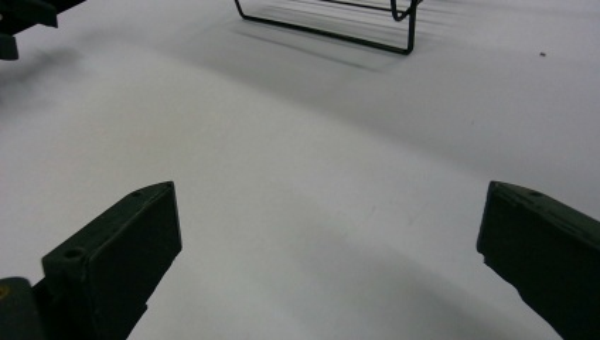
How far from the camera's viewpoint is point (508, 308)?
0.115 m

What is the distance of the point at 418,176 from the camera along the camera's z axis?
16.0 cm

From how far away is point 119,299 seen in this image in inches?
2.49

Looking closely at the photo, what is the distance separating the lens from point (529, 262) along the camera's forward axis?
7.3 centimetres

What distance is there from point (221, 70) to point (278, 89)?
71 mm

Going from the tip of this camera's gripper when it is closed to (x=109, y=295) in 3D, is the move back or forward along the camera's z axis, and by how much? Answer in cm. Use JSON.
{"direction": "back", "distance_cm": 5.2}

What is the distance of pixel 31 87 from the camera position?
0.339m

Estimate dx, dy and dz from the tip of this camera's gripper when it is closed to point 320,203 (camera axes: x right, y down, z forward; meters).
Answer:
(0.002, 0.011, 0.050)

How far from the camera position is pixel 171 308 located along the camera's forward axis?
14.3 cm

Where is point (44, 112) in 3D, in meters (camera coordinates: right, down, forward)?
(-0.246, -0.055, 0.294)

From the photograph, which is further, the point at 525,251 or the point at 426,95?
the point at 426,95

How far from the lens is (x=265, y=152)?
0.642 feet

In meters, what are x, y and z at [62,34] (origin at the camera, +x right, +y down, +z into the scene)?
(-0.336, -0.191, 0.433)

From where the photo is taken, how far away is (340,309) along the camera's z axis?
0.416 ft

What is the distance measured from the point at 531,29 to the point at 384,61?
105 millimetres

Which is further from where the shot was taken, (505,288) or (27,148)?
(27,148)

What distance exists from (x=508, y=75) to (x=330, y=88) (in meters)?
0.114

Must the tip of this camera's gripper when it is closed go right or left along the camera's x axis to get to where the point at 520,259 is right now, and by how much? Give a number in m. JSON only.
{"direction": "right", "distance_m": 0.046}

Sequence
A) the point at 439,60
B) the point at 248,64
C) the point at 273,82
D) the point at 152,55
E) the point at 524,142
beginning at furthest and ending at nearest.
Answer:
the point at 152,55 > the point at 248,64 > the point at 273,82 > the point at 439,60 > the point at 524,142

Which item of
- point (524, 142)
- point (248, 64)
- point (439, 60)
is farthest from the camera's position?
point (248, 64)

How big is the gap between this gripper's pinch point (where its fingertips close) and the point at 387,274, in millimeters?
52

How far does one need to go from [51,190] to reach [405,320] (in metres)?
0.242

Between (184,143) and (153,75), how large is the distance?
0.120 m

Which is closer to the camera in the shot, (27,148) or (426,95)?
(426,95)

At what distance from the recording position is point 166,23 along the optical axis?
0.375 meters

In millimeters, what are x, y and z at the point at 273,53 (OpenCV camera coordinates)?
(-23, -103, 273)

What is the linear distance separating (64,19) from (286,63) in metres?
0.444
